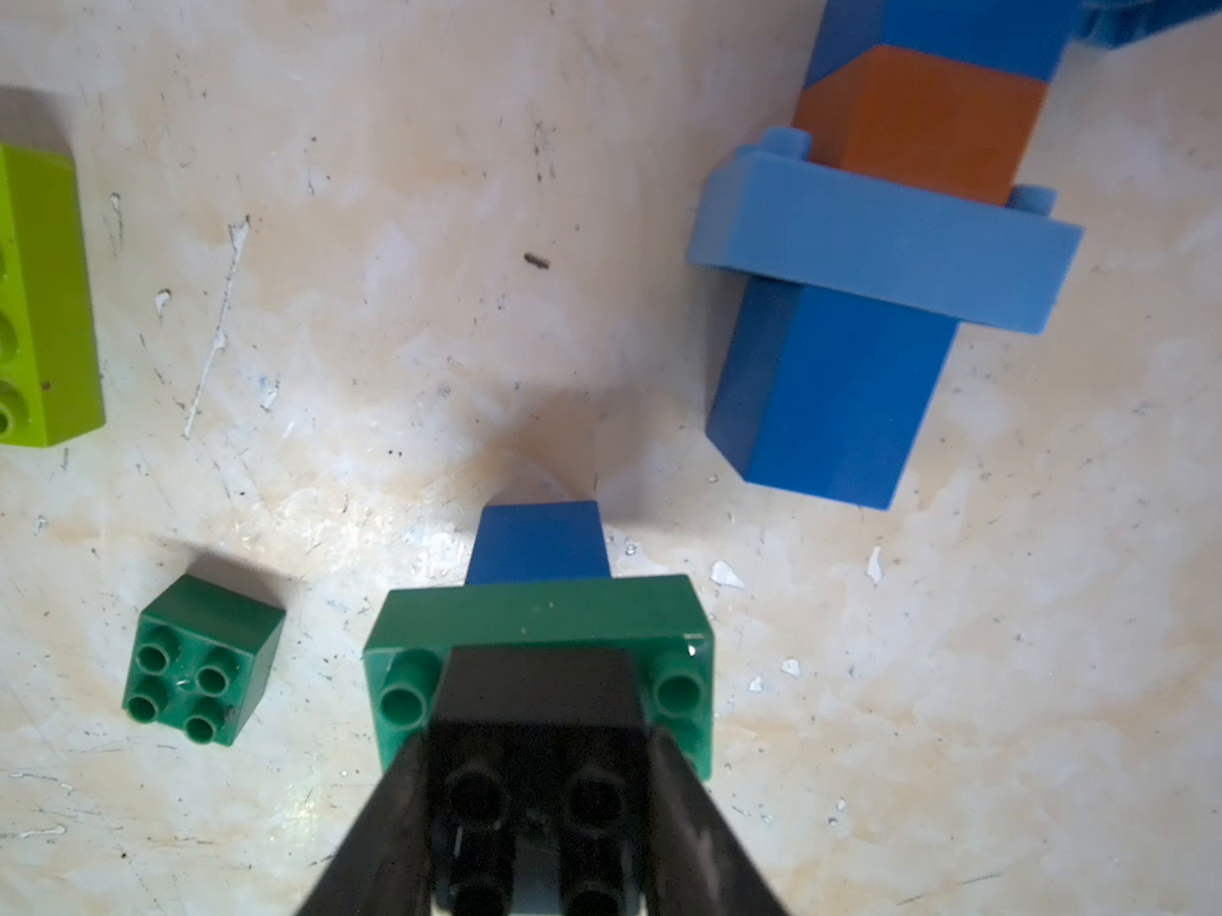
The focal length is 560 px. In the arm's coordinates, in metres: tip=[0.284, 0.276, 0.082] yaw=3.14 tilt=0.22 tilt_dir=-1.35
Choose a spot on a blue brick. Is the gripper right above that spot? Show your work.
Blue brick: pixel (539, 542)
Spot straight below the gripper: (538, 760)
Offset right in the picture: about -0.002 m
Offset up in the picture: about 0.016 m
Picture right, in the arm's axes = (cos(yaw), sin(yaw)) = (cos(3.14), sin(3.14)) = (-1.000, 0.002)
Picture up, in the arm's axes = (-sin(yaw), cos(yaw)) = (-0.002, -1.000)
Move = offset right * picture right + offset up * picture up = -0.002 * (-1.000, 0.002) + 0.016 * (-0.002, -1.000) = (0.002, -0.016) m
Goal = tip + move = (0.284, 0.276) + (0.002, -0.016) = (0.286, 0.260) m
Length of the move = sqrt(0.002^2 + (-0.016)^2) = 0.016 m
Lined up (within 0.02 m)? 0.016 < 0.02, so yes
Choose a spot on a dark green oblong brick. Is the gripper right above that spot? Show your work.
Dark green oblong brick: pixel (537, 622)
Spot straight below the gripper: (538, 760)
Offset right in the picture: about 0.000 m
Offset up in the picture: about 0.017 m
Picture right, in the arm's axes = (cos(yaw), sin(yaw)) = (cos(3.14), sin(3.14)) = (-1.000, 0.002)
Picture up, in the arm's axes = (-sin(yaw), cos(yaw)) = (-0.002, -1.000)
Move = offset right * picture right + offset up * picture up = 0.000 * (-1.000, 0.002) + 0.017 * (-0.002, -1.000) = (0.000, -0.017) m
Goal = tip + move = (0.284, 0.276) + (0.000, -0.017) = (0.284, 0.259) m
Length of the move = sqrt(0.000^2 + (-0.017)^2) = 0.017 m
Lined up (within 0.02 m)? 0.017 < 0.02, so yes
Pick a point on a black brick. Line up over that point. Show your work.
Black brick: pixel (537, 695)
Spot straight below the gripper: (538, 760)
Offset right in the picture: about 0.000 m
Offset up in the picture: about 0.017 m
Picture right, in the arm's axes = (cos(yaw), sin(yaw)) = (cos(3.14), sin(3.14)) = (-1.000, 0.002)
Picture up, in the arm's axes = (-sin(yaw), cos(yaw)) = (-0.002, -1.000)
Move = offset right * picture right + offset up * picture up = 0.000 * (-1.000, 0.002) + 0.017 * (-0.002, -1.000) = (0.000, -0.017) m
Goal = tip + move = (0.284, 0.276) + (0.000, -0.017) = (0.284, 0.259) m
Length of the move = sqrt(0.000^2 + (-0.017)^2) = 0.017 m
Already lined up (within 0.02 m)? 0.017 < 0.02, so yes
